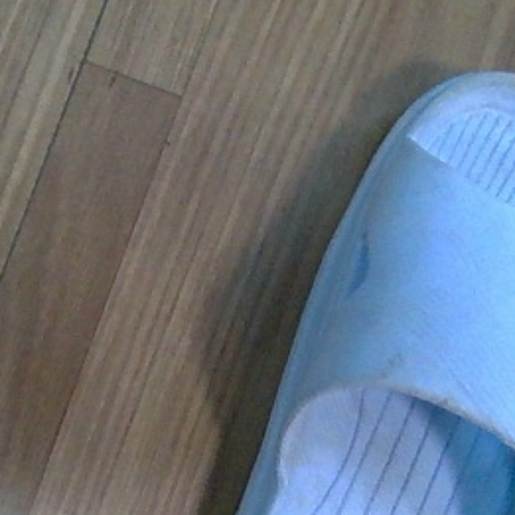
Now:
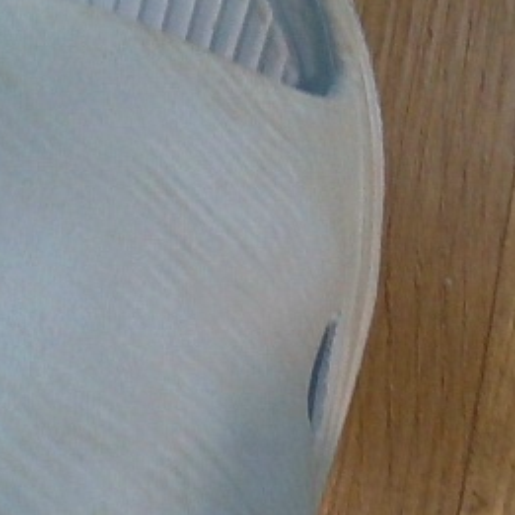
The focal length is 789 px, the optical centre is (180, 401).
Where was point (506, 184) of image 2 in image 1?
out of view
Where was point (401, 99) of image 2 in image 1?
out of view
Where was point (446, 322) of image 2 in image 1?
out of view
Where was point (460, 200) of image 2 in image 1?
out of view
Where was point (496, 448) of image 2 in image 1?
out of view
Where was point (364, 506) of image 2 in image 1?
out of view
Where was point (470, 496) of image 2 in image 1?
out of view
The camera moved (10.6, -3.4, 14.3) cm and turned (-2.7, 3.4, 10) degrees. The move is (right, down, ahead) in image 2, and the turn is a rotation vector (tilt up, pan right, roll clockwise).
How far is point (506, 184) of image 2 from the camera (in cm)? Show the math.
Match in image 1: out of view, so can't triangulate
Estimated depth ≈ 15.3 cm
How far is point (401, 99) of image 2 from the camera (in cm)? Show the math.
Match in image 1: out of view, so can't triangulate
Estimated depth ≈ 14.9 cm
